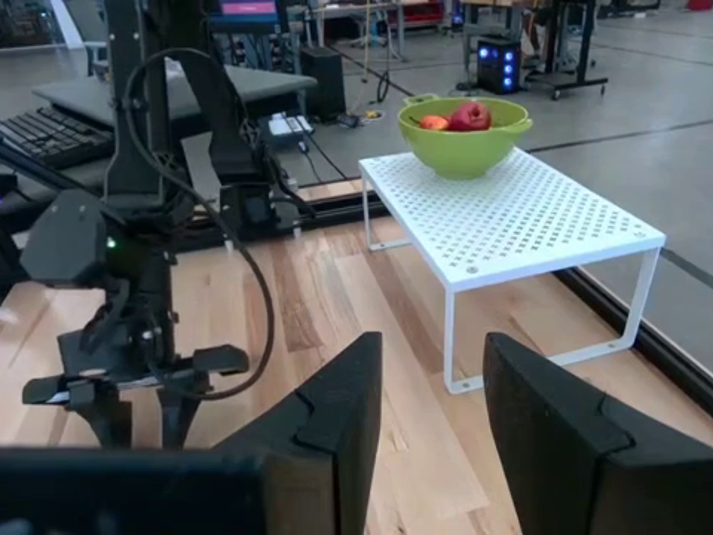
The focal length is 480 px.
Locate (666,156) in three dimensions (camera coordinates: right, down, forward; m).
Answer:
(2.261, -0.809, 3.334)

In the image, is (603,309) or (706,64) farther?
(706,64)

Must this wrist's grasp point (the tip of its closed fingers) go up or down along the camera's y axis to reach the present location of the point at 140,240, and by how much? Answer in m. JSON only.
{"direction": "up", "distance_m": 0.043}

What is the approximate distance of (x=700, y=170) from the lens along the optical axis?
309.5 cm

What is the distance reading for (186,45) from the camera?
0.55 meters

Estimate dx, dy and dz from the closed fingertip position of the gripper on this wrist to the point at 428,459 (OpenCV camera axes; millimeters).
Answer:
(44, 147, 301)

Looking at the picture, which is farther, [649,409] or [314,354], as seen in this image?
[314,354]

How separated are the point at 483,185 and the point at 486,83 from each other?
452.9 centimetres

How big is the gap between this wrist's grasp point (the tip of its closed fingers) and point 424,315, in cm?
47.7

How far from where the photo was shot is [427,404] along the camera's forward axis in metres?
0.46

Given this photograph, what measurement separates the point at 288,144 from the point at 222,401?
3227 millimetres

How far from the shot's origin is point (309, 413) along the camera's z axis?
0.220 feet

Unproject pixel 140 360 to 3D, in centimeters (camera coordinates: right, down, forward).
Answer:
(-17.5, 7.6, 40.4)

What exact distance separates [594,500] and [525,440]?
21mm

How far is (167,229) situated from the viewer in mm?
450

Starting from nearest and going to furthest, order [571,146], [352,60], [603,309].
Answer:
[603,309], [571,146], [352,60]

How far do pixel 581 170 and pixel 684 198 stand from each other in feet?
2.24

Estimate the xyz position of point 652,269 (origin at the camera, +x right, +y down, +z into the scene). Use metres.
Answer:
(0.291, 0.002, 0.449)

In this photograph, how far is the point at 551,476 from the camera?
0.226 ft

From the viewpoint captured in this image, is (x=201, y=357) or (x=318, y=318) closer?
(x=201, y=357)

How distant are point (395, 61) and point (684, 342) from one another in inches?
181.34

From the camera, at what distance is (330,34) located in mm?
5181

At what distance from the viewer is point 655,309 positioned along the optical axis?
195.6 centimetres

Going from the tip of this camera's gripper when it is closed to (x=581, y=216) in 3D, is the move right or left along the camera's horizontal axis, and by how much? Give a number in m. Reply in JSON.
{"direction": "right", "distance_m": 0.211}

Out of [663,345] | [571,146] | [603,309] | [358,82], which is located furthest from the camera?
[358,82]

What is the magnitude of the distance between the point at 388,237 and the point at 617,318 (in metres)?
0.35

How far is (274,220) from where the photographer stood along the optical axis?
776 mm
